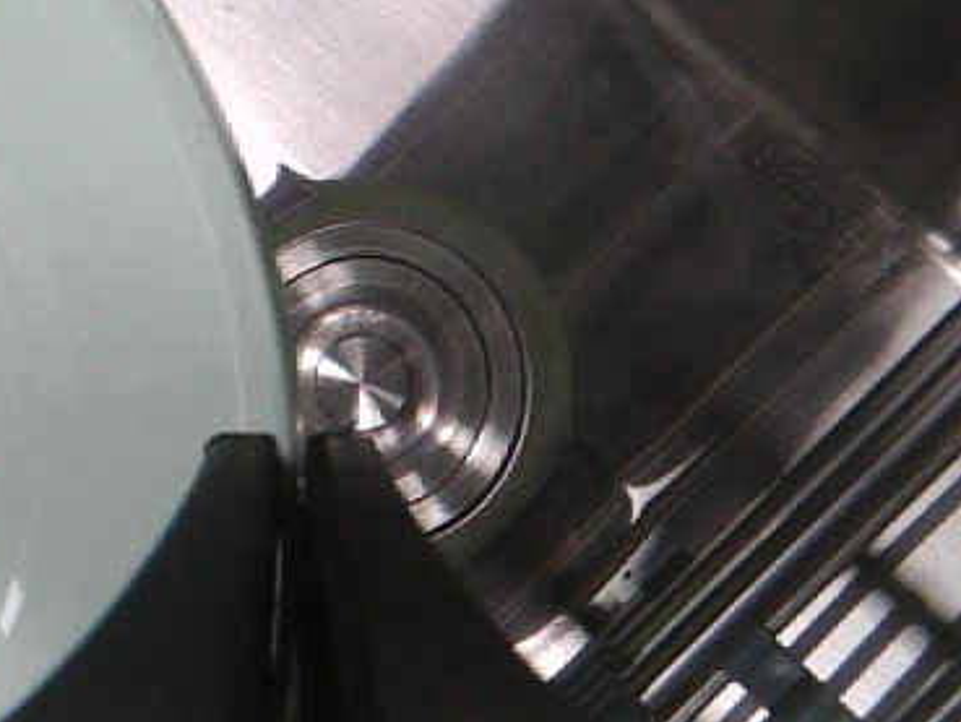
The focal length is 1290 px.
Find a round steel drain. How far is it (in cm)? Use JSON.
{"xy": [428, 345], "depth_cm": 44.4}
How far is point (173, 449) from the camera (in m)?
0.14
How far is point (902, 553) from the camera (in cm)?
39.8
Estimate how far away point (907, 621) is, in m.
0.39
